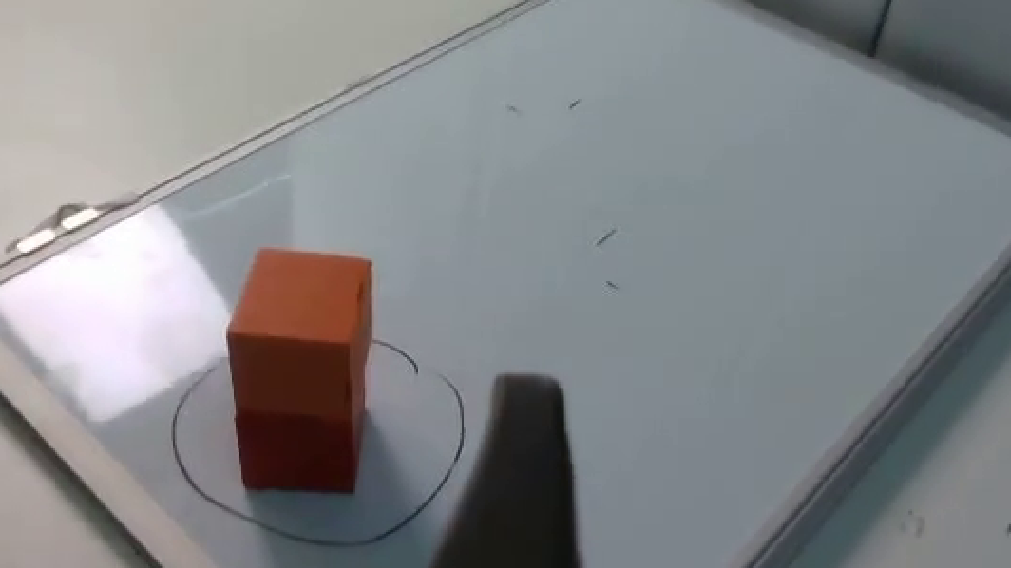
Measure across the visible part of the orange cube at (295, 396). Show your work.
Real size ≈ 11.0 cm
Opposite edges: (291, 491), (303, 252)
Size in pixels = sqrt((303 - 291)^2 + (491 - 252)^2) = 239 px
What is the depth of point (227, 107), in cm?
76.2
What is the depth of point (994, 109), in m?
0.81
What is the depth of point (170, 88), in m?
0.78
